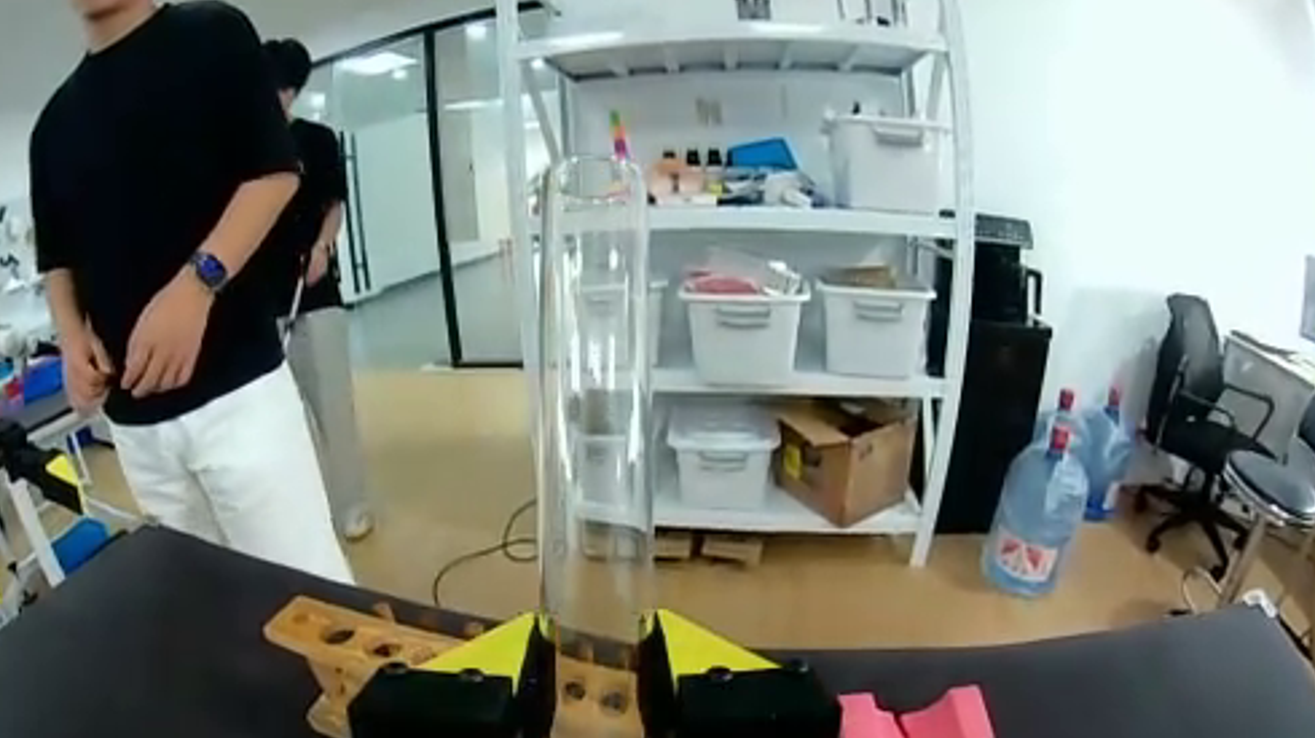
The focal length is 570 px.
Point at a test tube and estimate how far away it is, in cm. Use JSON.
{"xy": [597, 377], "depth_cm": 11.0}
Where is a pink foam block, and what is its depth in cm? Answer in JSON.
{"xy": [870, 733], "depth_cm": 22.8}
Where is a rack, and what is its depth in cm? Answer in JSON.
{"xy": [589, 55], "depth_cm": 133.8}
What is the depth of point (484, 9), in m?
2.621
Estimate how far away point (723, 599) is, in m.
1.480
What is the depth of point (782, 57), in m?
1.370
